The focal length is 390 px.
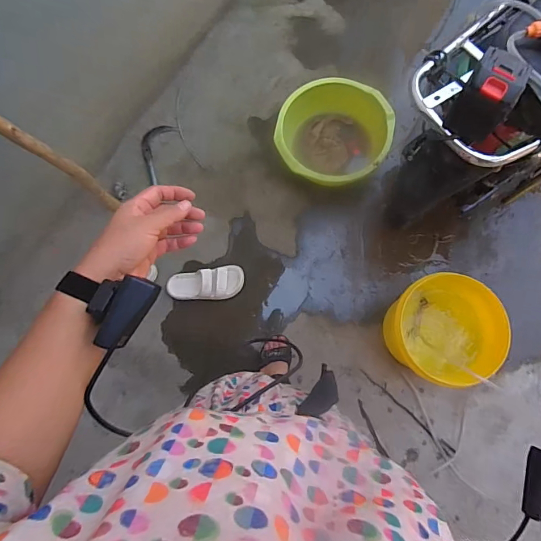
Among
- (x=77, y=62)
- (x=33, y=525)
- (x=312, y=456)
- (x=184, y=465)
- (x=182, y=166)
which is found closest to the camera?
(x=33, y=525)

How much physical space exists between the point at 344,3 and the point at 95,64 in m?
1.066

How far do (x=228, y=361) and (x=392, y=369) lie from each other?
58.9 centimetres

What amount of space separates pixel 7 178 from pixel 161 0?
817mm

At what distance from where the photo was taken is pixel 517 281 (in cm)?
135.8

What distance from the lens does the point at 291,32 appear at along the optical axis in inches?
62.80

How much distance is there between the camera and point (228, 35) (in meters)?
1.583

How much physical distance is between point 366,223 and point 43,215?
4.172 ft

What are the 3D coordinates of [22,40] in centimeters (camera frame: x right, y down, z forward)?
(-63.1, -59.2, 102.0)

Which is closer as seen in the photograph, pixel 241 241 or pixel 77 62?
pixel 77 62

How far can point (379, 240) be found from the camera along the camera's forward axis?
134.9cm

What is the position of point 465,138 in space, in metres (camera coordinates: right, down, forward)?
(0.307, -0.208, 0.577)

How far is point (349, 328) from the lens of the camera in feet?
4.541

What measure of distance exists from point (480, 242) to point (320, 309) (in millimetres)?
635

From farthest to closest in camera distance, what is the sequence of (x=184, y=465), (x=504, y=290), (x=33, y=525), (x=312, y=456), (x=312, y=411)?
(x=504, y=290) > (x=312, y=411) > (x=312, y=456) > (x=184, y=465) > (x=33, y=525)

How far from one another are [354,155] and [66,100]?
3.175 ft

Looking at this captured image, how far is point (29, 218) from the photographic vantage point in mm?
1590

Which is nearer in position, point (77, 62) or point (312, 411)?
point (312, 411)

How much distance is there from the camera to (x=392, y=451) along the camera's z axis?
126.5 centimetres

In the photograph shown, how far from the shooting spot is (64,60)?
3.742 ft

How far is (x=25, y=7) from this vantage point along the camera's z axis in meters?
0.967

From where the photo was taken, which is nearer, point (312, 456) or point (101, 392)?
point (312, 456)

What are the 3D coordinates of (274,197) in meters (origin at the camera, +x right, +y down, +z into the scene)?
(0.018, -0.284, 1.502)
